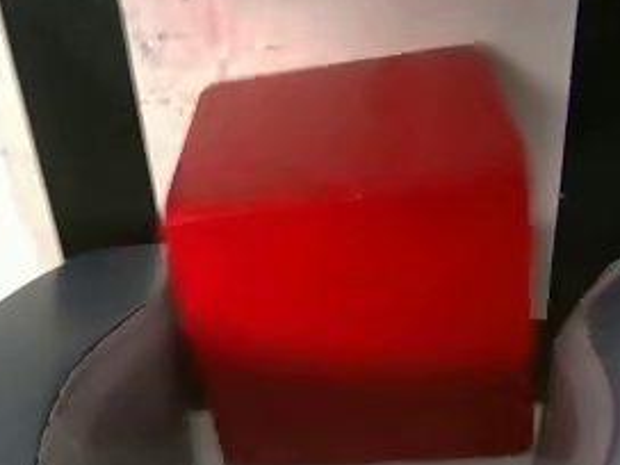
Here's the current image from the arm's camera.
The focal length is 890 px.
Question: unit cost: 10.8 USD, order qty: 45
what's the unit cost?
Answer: The unit cost is 10.8 USD.

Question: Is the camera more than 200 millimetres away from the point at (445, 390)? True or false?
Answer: False

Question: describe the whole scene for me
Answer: A red cube fills the middle of the view, a bit blurry, with rounded grey gripper fingers at the lower left and right. Behind it is a white surface with some faint reddish and dark marks near the top left. Black strips run along the left and right sides.

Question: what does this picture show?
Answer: A close-up of a red cube between two grey gripper fingers, over a white surface with black strips.

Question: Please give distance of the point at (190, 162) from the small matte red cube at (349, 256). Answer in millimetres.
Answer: 23 millimetres

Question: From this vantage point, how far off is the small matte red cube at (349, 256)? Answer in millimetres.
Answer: 98 millimetres

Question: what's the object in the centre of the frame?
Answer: a red cube

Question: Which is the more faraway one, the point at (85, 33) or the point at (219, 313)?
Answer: The point at (85, 33)

